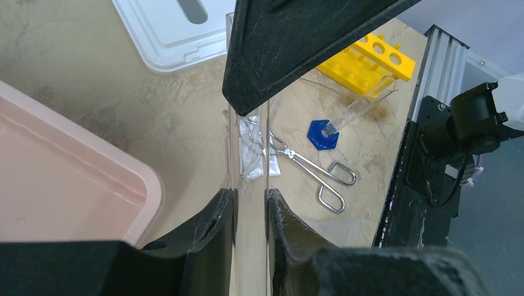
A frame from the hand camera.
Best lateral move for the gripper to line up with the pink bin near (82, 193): left.
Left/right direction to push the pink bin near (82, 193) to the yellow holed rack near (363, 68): right.
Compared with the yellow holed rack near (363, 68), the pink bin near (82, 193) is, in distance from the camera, closer.
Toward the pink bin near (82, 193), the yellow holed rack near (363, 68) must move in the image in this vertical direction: down.
